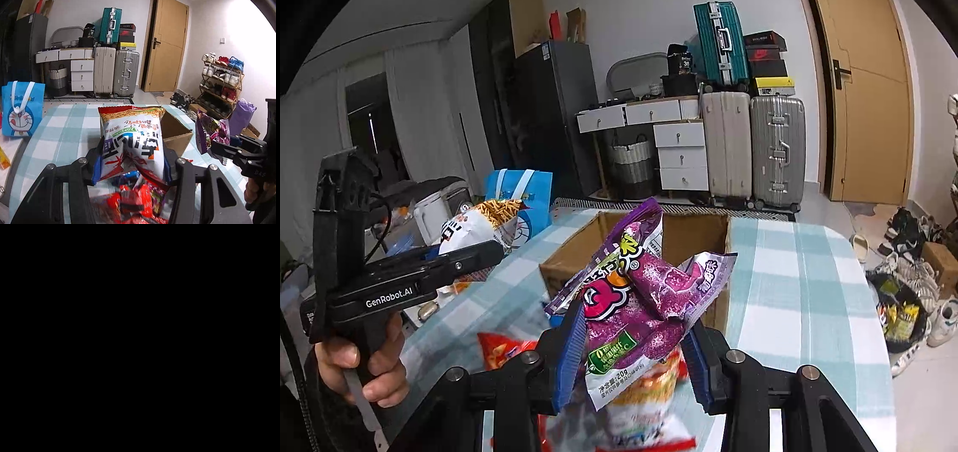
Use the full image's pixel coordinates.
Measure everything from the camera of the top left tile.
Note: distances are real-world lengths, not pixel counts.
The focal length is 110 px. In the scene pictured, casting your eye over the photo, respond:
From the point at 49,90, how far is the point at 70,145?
175.4cm

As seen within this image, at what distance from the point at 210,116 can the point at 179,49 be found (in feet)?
5.153

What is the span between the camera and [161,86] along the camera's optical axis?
2.379 m

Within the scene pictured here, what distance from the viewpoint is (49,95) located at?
1434 mm

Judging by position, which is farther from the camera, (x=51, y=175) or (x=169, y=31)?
(x=169, y=31)

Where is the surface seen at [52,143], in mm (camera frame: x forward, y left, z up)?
(272, 266, -100)

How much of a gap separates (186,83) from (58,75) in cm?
252.8

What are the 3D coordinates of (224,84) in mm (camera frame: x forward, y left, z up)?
(1192, -1202, 373)

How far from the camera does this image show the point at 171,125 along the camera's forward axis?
1.028 feet

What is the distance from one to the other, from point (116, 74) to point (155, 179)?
1682 mm

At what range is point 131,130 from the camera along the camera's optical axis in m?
0.088

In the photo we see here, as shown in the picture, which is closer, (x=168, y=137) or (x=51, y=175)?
(x=51, y=175)

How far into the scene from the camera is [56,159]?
231 mm

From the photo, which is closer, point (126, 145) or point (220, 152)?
point (126, 145)

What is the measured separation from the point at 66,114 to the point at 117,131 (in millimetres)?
440

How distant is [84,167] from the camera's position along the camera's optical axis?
2.63 inches

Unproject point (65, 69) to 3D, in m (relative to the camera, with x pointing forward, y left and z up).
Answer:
(1.409, 1.115, 0.650)

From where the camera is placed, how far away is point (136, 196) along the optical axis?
0.150m

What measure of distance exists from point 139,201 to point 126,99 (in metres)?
1.677

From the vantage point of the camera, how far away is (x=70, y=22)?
1.251 m

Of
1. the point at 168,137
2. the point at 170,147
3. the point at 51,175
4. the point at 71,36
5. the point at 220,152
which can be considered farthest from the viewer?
the point at 71,36

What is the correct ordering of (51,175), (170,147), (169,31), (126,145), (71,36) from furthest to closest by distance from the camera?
1. (169,31)
2. (71,36)
3. (170,147)
4. (126,145)
5. (51,175)

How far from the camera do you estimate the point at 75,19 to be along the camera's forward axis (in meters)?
1.261
